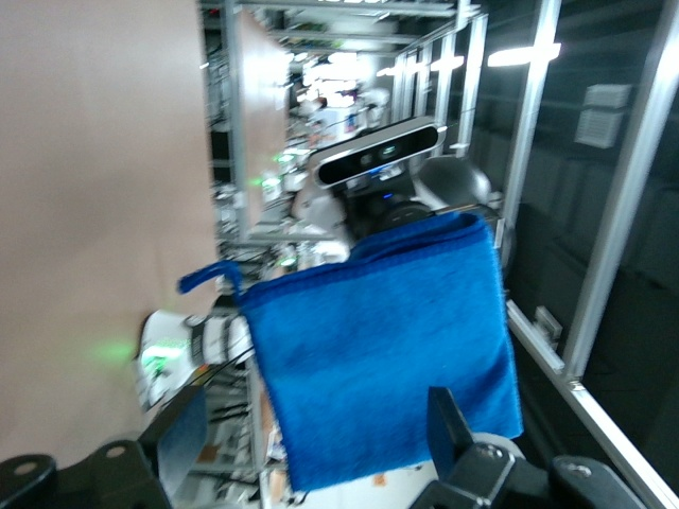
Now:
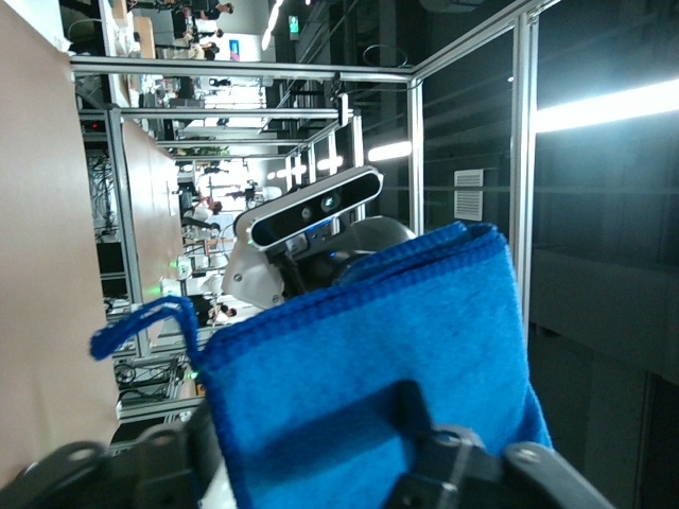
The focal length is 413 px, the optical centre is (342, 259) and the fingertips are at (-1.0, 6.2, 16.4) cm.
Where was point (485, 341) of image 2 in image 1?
[459, 308]
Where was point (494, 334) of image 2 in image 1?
[469, 302]
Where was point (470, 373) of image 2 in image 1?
[444, 330]
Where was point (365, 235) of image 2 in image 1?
[430, 175]
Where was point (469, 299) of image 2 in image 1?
[447, 276]
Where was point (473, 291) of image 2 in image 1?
[451, 270]
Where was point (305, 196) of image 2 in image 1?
[366, 144]
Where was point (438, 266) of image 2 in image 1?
[422, 252]
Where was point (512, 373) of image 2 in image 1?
[485, 332]
